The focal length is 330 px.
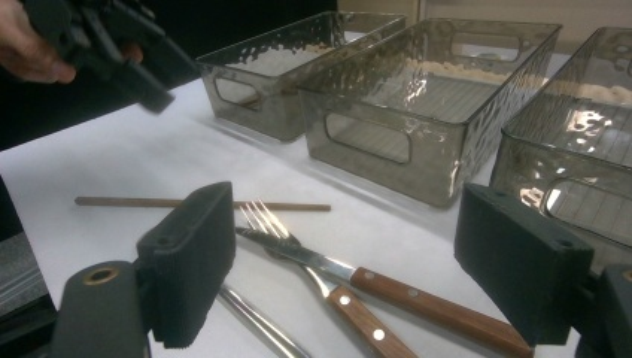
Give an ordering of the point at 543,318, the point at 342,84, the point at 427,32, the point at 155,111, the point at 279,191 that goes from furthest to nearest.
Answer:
the point at 427,32 > the point at 342,84 > the point at 279,191 > the point at 155,111 > the point at 543,318

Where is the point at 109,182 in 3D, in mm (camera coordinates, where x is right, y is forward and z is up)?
(-218, 341, -4)

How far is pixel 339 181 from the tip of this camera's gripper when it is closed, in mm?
187

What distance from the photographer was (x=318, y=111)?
285 millimetres

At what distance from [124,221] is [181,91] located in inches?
11.91

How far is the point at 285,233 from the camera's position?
0.255 meters

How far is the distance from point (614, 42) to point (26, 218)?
0.604 meters

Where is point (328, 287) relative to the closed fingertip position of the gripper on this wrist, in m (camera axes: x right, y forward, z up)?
(0.000, 0.096, -0.063)

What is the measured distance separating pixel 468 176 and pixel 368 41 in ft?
0.758

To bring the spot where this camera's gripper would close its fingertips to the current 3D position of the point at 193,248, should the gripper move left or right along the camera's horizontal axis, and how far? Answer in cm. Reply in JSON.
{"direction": "left", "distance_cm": 3.5}

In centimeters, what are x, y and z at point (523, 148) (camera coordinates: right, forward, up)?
(11.8, 18.3, 1.7)

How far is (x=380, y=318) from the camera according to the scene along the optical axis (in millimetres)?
191

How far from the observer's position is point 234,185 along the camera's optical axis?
31.4 centimetres

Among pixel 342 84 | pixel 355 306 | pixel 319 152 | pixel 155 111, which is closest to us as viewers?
pixel 355 306

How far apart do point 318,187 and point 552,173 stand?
174 mm

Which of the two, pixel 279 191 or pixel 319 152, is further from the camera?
pixel 319 152

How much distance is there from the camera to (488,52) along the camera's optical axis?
0.409m

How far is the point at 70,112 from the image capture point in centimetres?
64.3

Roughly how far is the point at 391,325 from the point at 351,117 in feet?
0.513

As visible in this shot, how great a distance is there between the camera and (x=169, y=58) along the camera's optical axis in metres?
0.314

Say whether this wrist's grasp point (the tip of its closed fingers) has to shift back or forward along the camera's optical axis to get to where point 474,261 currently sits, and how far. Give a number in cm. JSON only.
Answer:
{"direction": "back", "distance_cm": 2.1}

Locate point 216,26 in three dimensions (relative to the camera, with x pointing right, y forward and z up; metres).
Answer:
(-0.233, 0.761, 0.361)

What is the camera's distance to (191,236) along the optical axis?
0.069 m

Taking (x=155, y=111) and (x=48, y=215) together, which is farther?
(x=48, y=215)

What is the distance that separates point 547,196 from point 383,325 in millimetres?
121

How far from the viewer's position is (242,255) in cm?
24.2
